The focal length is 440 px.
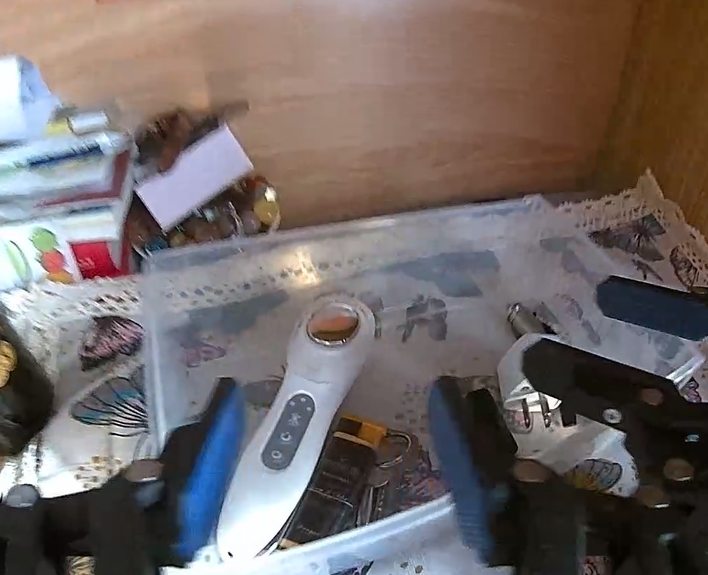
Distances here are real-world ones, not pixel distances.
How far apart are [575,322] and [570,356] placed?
0.649 ft

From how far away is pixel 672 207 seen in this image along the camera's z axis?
1.191ft

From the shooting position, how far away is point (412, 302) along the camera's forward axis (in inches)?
11.75

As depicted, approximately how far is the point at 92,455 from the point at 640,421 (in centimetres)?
23.8

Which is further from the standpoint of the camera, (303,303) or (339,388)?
(303,303)

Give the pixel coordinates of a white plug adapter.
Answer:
[515, 375]

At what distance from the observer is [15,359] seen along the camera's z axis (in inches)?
7.04

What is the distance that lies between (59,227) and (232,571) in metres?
0.194

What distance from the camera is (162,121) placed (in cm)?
26.0

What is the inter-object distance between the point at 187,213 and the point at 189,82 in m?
0.105

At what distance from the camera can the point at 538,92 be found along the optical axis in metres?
0.377

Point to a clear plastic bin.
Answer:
(267,253)

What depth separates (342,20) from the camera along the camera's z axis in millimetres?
282

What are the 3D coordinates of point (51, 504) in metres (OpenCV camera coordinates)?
(-0.057, 0.042, 0.061)

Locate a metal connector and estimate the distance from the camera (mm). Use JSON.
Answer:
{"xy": [525, 320], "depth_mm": 276}

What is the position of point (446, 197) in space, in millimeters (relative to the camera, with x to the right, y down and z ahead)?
(94, -90, 426)

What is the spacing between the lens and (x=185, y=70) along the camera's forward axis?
0.875 ft

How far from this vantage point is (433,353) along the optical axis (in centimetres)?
26.6

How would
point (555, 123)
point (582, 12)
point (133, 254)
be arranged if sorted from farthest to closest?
1. point (555, 123)
2. point (582, 12)
3. point (133, 254)

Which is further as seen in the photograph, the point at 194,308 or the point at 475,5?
the point at 475,5
